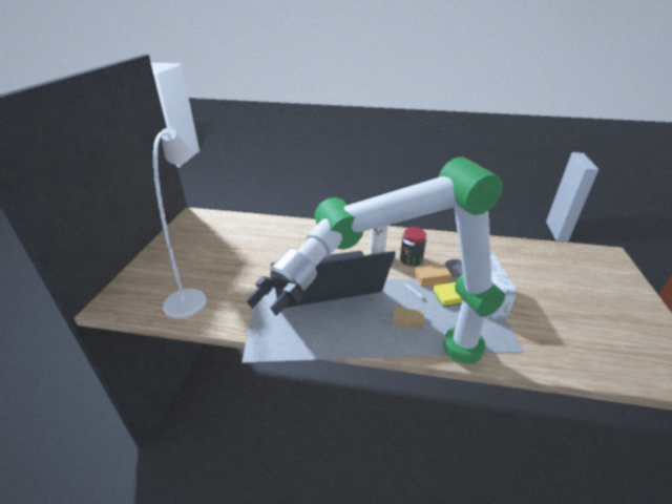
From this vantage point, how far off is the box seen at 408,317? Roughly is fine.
1.01m
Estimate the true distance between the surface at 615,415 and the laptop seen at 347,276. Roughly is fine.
1.33m
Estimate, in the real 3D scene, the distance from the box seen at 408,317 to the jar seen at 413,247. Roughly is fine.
0.25m
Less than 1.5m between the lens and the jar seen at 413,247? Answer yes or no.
yes
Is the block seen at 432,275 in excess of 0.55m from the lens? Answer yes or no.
yes
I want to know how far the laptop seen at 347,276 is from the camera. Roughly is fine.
1.01m
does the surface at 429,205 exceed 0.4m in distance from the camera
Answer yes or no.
yes
